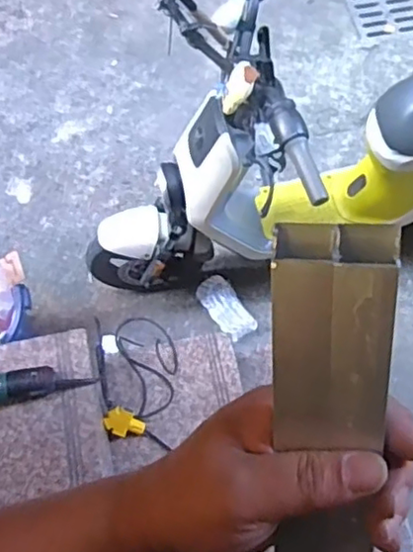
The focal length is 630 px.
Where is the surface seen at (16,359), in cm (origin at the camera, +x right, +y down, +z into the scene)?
(-46.9, 20.7, 156.6)

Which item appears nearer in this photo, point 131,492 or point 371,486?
point 371,486

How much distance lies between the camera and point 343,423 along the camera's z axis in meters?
0.277

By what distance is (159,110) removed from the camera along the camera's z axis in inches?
103.18

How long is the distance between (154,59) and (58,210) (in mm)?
810

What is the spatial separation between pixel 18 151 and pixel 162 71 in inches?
27.03

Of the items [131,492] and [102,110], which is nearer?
[131,492]

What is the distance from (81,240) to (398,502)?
2238 mm

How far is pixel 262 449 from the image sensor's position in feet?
0.957

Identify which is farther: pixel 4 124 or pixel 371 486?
pixel 4 124

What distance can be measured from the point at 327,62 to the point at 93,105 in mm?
1012

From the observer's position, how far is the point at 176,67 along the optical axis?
8.844ft

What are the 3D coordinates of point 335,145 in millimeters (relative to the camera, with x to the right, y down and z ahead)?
(504, -506, 2501)

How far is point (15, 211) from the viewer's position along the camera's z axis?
2516 millimetres

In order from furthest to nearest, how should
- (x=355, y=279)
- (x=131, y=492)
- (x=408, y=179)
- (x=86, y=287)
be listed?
1. (x=86, y=287)
2. (x=408, y=179)
3. (x=131, y=492)
4. (x=355, y=279)

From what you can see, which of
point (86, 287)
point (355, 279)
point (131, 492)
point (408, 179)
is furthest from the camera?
point (86, 287)

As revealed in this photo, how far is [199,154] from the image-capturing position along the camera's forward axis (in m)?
1.517

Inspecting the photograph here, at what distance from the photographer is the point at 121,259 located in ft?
6.576

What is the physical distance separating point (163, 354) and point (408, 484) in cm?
144.8

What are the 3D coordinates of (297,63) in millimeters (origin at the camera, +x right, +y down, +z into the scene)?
(390, -902, 2750)

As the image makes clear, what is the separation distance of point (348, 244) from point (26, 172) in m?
2.503

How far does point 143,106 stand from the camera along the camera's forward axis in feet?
8.707

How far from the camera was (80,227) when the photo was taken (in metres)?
2.442
